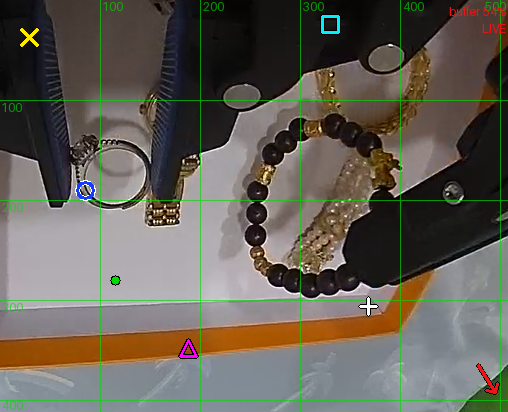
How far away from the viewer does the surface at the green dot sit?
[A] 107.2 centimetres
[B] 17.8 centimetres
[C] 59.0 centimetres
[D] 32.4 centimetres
[B] 17.8 centimetres
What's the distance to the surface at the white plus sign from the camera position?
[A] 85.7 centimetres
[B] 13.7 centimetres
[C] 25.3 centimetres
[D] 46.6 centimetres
[C] 25.3 centimetres
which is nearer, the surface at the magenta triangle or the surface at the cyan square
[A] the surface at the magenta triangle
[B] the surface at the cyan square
[B] the surface at the cyan square
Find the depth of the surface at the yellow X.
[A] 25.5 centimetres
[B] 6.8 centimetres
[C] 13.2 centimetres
[B] 6.8 centimetres
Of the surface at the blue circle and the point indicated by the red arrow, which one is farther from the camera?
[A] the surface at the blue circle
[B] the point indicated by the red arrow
[B] the point indicated by the red arrow
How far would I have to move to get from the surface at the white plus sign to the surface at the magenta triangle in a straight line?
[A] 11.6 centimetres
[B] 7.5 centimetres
[A] 11.6 centimetres
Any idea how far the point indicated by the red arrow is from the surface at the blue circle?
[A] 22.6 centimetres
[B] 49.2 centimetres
[B] 49.2 centimetres
